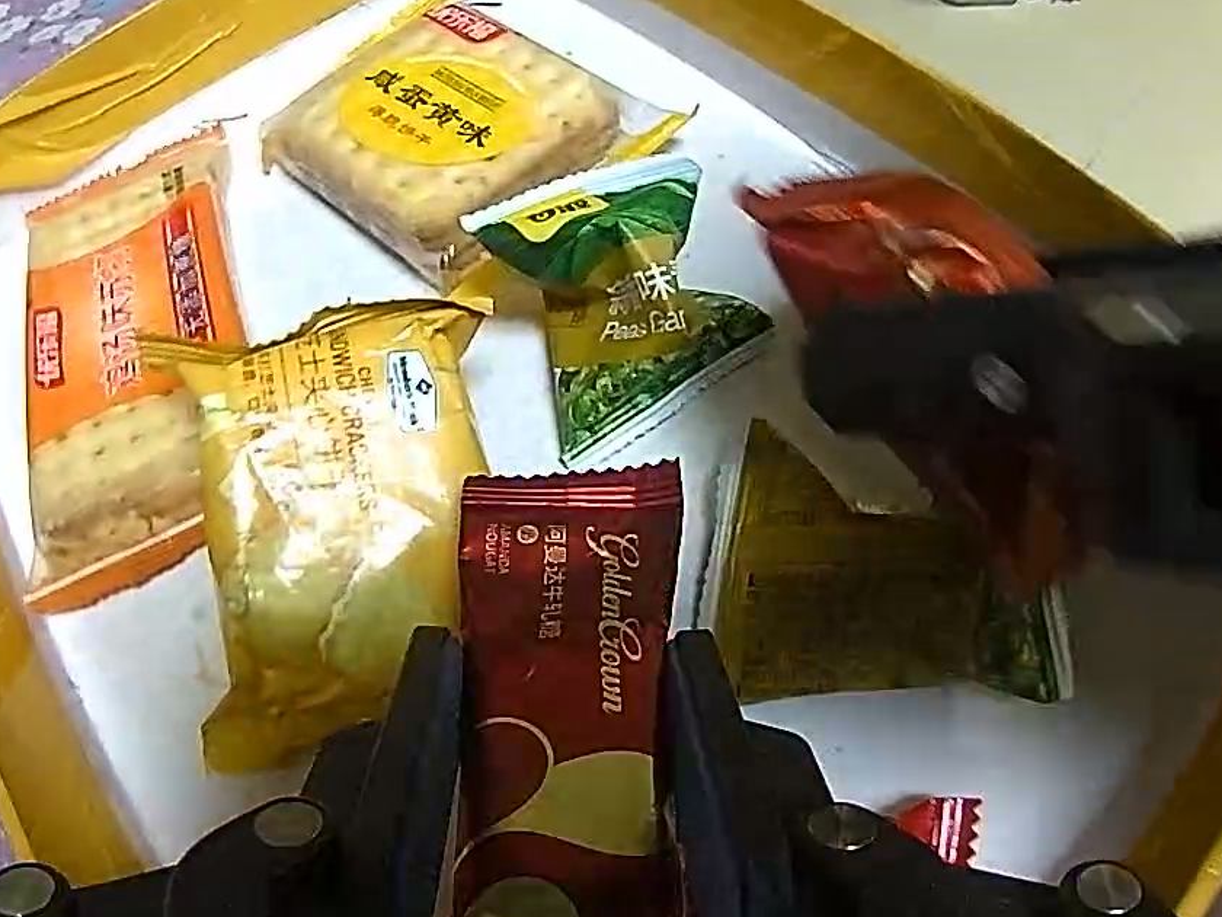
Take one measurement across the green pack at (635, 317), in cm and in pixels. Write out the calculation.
Physical span ≈ 5.3 cm
Edges: (575, 175), (674, 407)
Apparent span = sqrt((674 - 575)^2 + (407 - 175)^2) = 252 px
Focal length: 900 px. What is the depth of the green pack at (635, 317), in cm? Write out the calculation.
Distance = focal length * physical span / apparent span = 900 * 5.3 / 252 = 18.9 cm
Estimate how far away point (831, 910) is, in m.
0.07
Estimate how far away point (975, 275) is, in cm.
11.5
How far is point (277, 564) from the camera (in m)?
0.14
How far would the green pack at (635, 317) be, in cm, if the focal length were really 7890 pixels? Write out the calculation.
Distance = focal length * physical span / apparent span = 7890 * 5.3 / 252 = 165.9 cm
